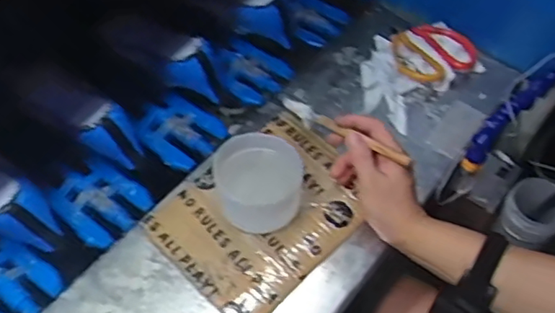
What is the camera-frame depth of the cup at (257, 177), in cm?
63.1
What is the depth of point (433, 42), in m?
0.796
